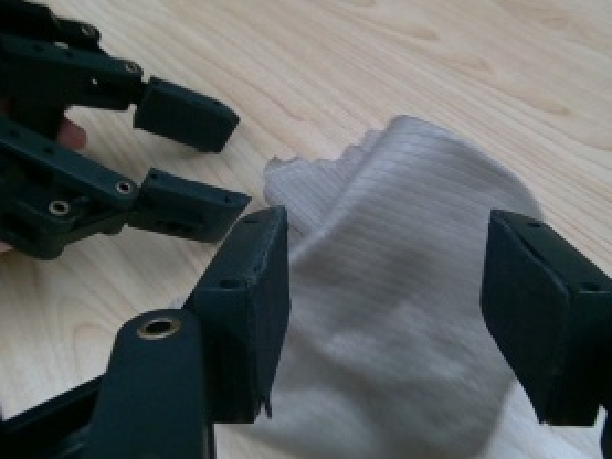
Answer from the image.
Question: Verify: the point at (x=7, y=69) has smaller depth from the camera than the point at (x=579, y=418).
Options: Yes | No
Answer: No

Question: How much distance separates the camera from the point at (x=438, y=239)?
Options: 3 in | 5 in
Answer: 5 in

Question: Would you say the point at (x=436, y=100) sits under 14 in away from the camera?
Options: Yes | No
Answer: Yes

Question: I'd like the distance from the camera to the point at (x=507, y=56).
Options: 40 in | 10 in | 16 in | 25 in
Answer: 10 in

